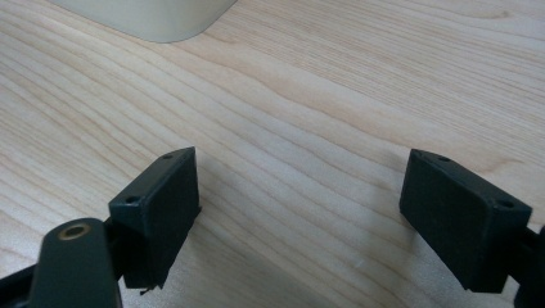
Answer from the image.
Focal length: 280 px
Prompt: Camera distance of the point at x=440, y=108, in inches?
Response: 4.9

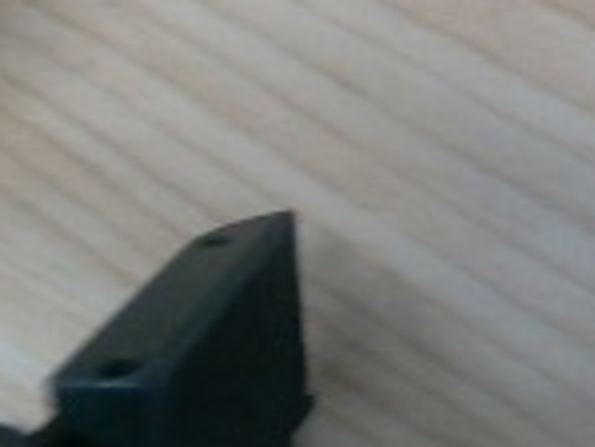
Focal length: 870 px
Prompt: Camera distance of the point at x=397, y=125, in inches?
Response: 4.8

